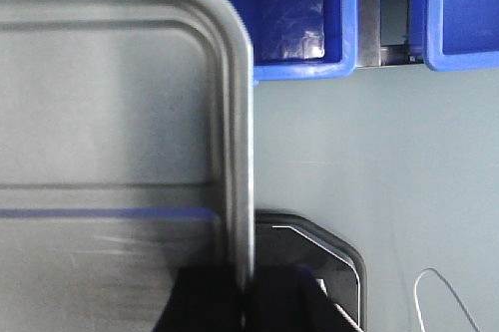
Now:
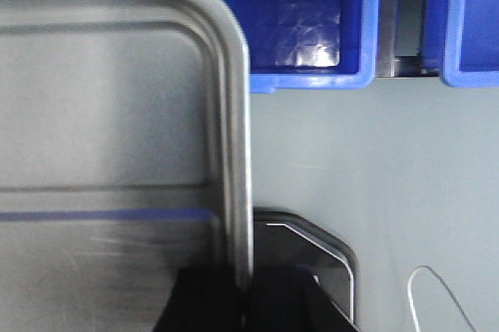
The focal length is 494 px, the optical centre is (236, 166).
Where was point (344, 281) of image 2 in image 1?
[352, 285]
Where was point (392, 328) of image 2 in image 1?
out of view
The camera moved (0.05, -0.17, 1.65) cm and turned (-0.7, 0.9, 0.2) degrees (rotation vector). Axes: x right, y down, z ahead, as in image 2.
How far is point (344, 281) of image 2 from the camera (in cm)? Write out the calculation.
Match in image 1: (352, 285)
Lens distortion: small
Corrected for the turn = (352, 285) rotated by (0.7, -0.9, -0.2) degrees = (344, 278)
Parallax in y = 278 - 281 = -3 px, too small to triangulate
Estimated depth ≈ 107.2 cm
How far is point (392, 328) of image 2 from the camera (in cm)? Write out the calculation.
Match in image 1: out of view, so can't triangulate
Estimated depth ≈ 94.8 cm
